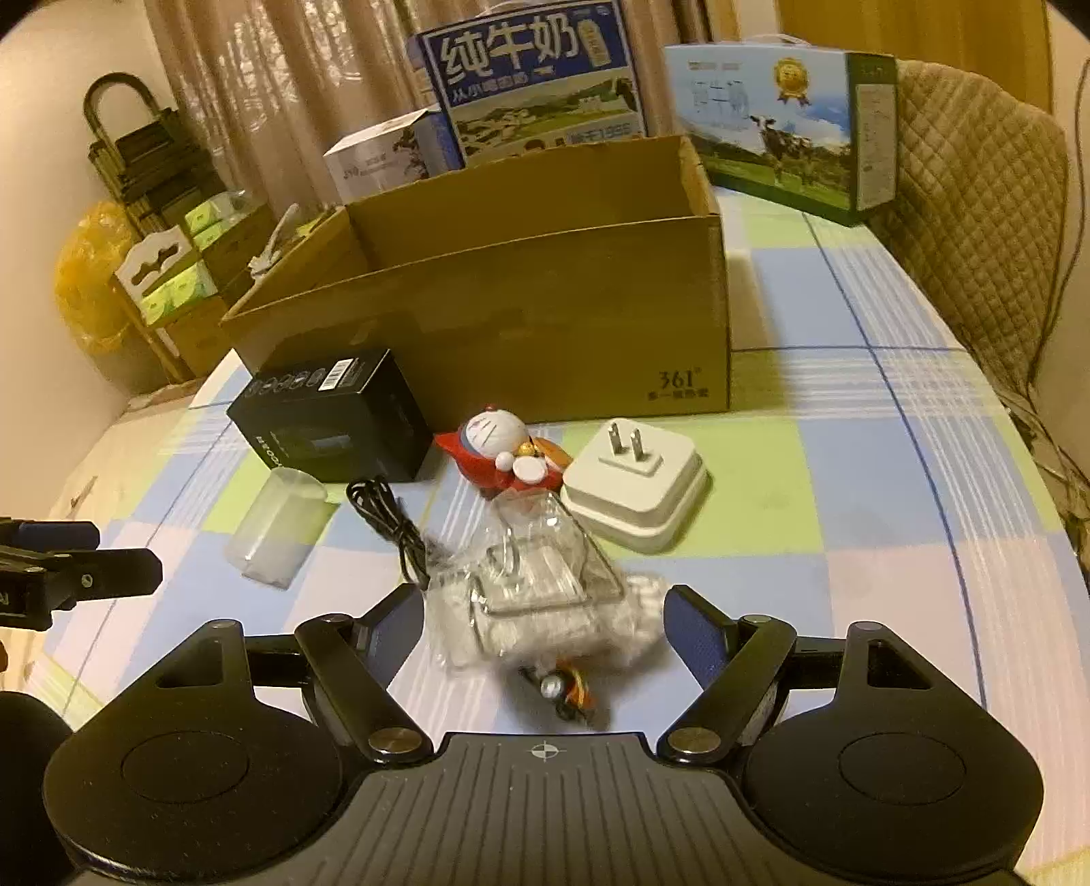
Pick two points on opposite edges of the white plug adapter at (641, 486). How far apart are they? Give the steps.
True span: about 6.7 cm
Edge pixels: (581, 449), (691, 517)
Span in pixels = sqrt((691 - 581)^2 + (517 - 449)^2) = 129 px
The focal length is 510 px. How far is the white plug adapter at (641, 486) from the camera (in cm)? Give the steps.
Depth = focal length * true span / span in pixels = 510 * 6.7 / 129 = 26.5 cm
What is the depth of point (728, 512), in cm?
25.2
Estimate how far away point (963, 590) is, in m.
0.180
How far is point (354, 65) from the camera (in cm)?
116.4
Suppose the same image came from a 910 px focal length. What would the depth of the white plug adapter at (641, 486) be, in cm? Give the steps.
Depth = focal length * true span / span in pixels = 910 * 6.7 / 129 = 47.3 cm
